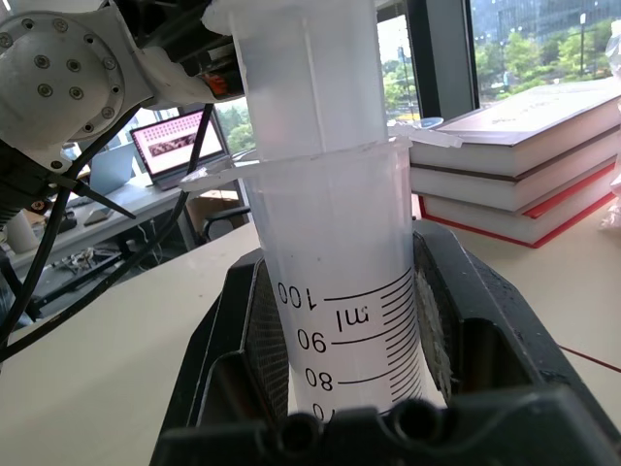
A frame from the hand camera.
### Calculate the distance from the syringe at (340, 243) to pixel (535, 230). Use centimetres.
About 40.2 centimetres

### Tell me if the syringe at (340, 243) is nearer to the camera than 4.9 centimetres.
No

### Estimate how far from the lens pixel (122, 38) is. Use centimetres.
About 17.7 centimetres

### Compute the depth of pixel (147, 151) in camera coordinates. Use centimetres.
About 129.3 centimetres

